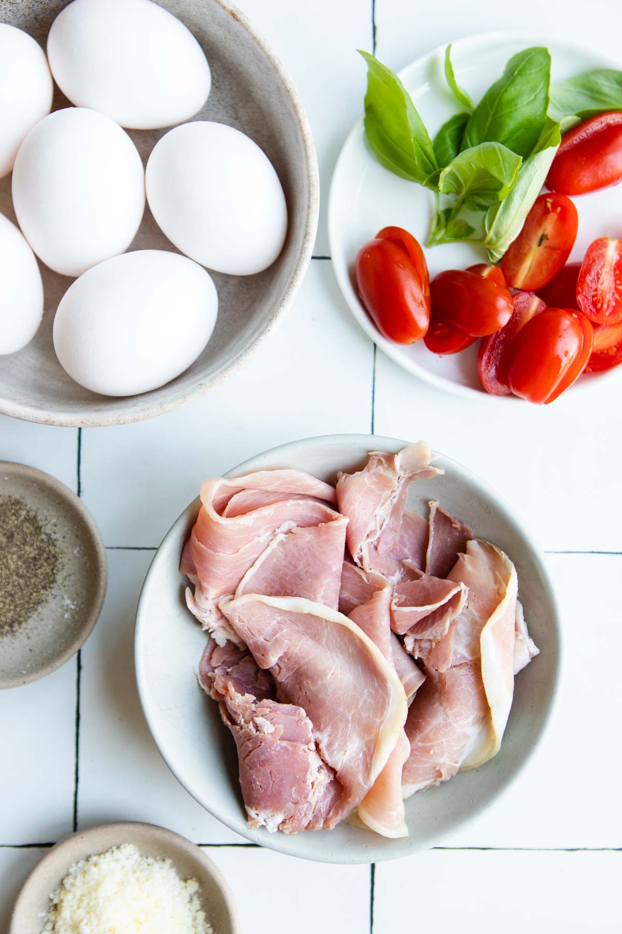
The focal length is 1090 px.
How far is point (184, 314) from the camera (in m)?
0.35
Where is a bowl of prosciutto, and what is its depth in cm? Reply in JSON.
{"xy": [348, 647], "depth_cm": 36.9}
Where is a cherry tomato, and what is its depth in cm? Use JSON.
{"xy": [394, 285], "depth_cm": 38.7}
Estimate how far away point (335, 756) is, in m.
0.37
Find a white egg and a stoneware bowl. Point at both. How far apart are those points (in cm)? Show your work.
White egg: at (78, 190), depth ≈ 33.8 cm
Stoneware bowl: at (202, 722), depth ≈ 38.0 cm
Difference across the image ≈ 17.8 cm
Depth difference = 38.0 - 33.8 = 4.2 cm
Straight-line distance = √(difference across the image² + depth difference²) = √(17.8² + 4.2²) = 18.3 cm
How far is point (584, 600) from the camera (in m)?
0.43
